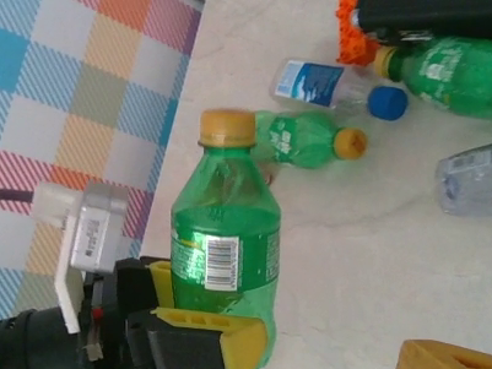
Ignore everything else; how wide is the yellow cap at pixel (225, 128) in millimeters?
Answer: 19
what length is the yellow cap at pixel (225, 128)
Use millimeters.
Answer: 29
Depth of the yellow cap at pixel (225, 128) from the viewer in millimeters?
Answer: 247
Which one is farther, camera-wise: the blue-capped bottle at pixel (345, 88) or the small green bottle at pixel (225, 210)?
Answer: blue-capped bottle
